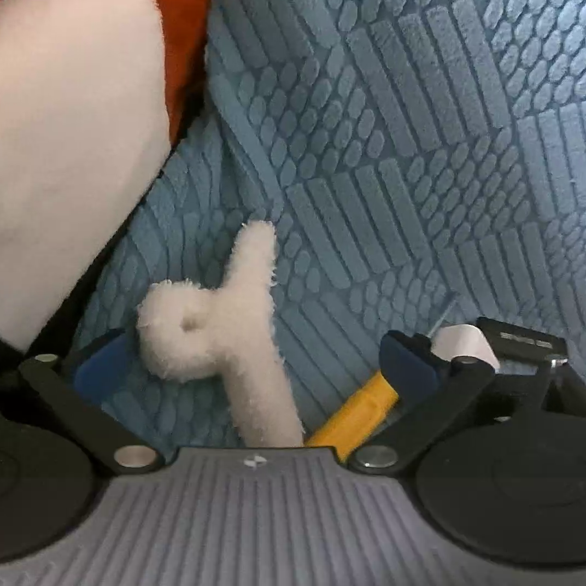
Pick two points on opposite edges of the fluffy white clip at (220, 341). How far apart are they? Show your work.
Actual size ≈ 5.7 cm
Edges: (139, 352), (274, 334)
Size in the image = √((274 − 139)² + (352 − 334)²) = 136 px
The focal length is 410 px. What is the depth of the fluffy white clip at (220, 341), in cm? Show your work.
Depth = focal length × actual size ÷ size in the image = 410 × 5.7 ÷ 136 = 17.2 cm
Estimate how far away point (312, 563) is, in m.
0.039
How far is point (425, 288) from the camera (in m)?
0.225
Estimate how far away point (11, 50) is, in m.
0.083
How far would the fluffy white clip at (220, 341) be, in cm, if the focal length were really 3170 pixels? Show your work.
Depth = focal length × actual size ÷ size in the image = 3170 × 5.7 ÷ 136 = 132.9 cm
